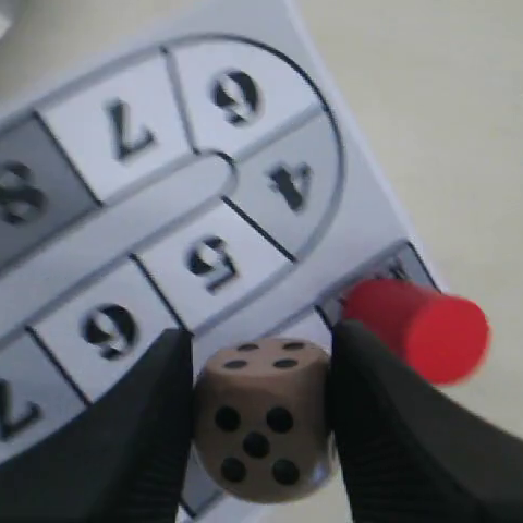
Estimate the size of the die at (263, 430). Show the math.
True span ≈ 3.7 cm
Edge pixels: (257, 340), (268, 502)
Apparent span = √((268 - 257)² + (502 - 340)²) = 162 px
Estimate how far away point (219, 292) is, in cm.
22.6
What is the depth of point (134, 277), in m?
0.217
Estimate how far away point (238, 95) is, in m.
0.223
